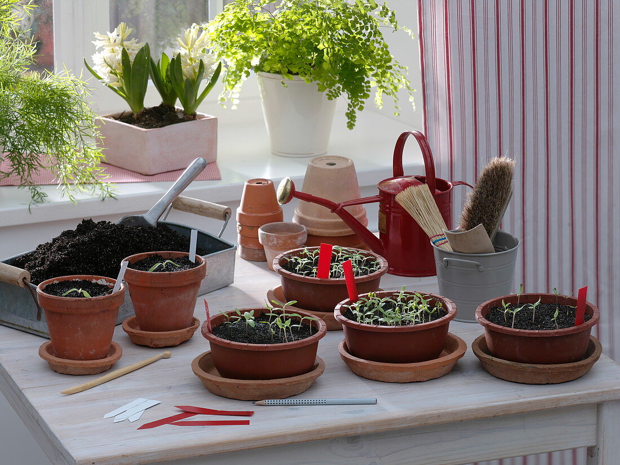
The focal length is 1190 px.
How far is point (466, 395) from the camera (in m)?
1.560
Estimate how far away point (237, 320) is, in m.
1.629
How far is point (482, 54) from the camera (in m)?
2.358
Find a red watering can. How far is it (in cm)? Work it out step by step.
Location: (391, 214)
Endpoints: (279, 186), (451, 227)
Apparent size = sqrt((451 - 279)^2 + (227 - 186)^2) = 177 px
Real size: about 29.7 cm
Distance = focal length * real size / apparent size = 1190 * 29.7 / 177 = 199.7 cm
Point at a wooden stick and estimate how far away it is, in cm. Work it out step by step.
Location: (117, 374)
Endpoints: (60, 392), (169, 353)
Apparent size = sqrt((169 - 60)^2 + (392 - 353)^2) = 116 px
Real size: about 15.8 cm
Distance = focal length * real size / apparent size = 1190 * 15.8 / 116 = 162.1 cm
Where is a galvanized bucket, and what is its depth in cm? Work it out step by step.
Location: (476, 274)
Endpoints: (442, 295), (519, 244)
Apparent size = sqrt((519 - 442)^2 + (295 - 244)^2) = 92 px
Real size: about 14.0 cm
Distance = focal length * real size / apparent size = 1190 * 14.0 / 92 = 181.1 cm
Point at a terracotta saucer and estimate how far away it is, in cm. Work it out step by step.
Location: (252, 385)
Endpoints: (194, 372), (309, 385)
Apparent size = sqrt((309 - 194)^2 + (385 - 372)^2) = 116 px
Real size: about 15.1 cm
Distance = focal length * real size / apparent size = 1190 * 15.1 / 116 = 154.9 cm
